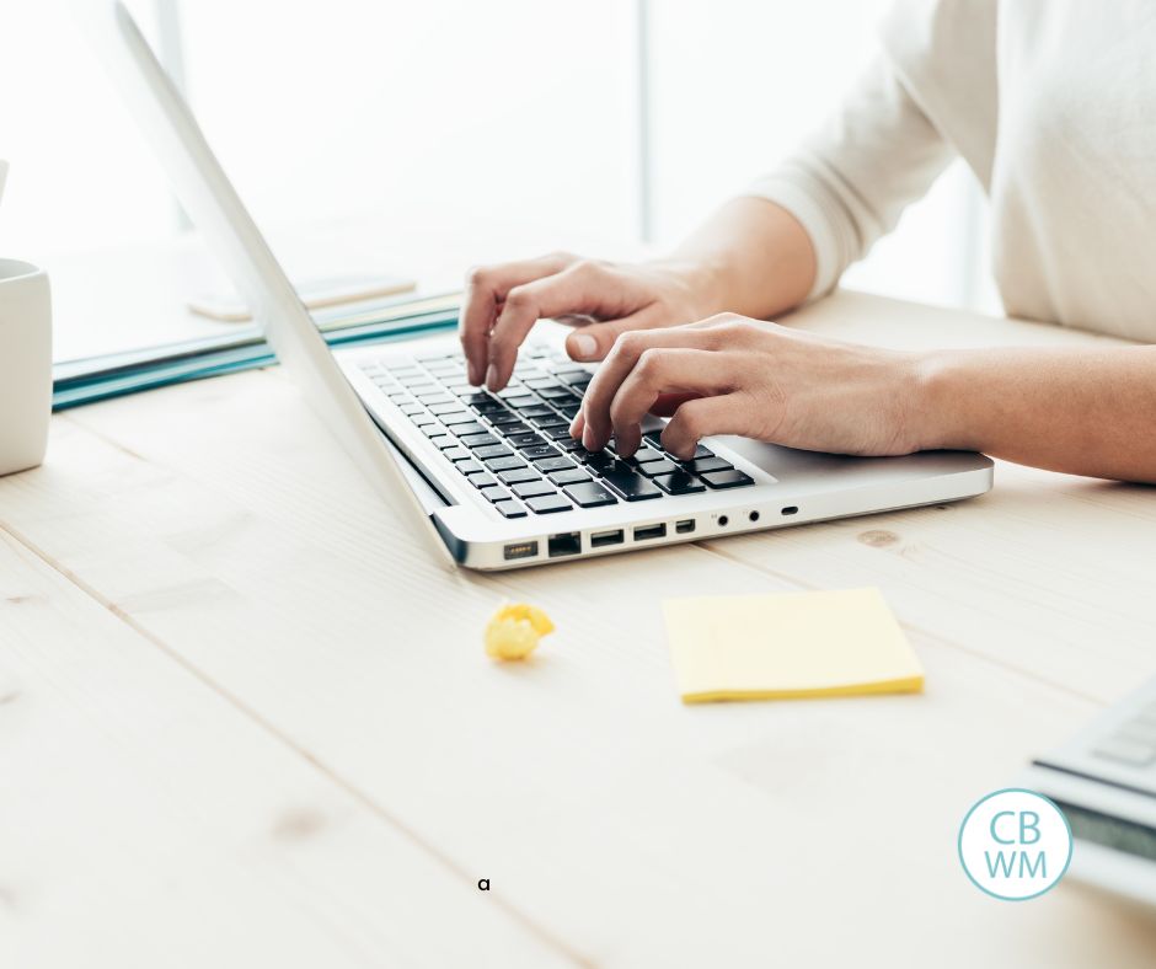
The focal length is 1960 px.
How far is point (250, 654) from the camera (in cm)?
62.9
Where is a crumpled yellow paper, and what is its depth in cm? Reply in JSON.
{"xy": [515, 631], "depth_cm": 62.0}
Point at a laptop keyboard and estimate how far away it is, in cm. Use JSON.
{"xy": [535, 435], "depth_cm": 77.3}
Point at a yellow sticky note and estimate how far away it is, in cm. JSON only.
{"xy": [788, 646], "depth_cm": 62.0}
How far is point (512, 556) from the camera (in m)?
0.68
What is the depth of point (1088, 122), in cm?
94.2
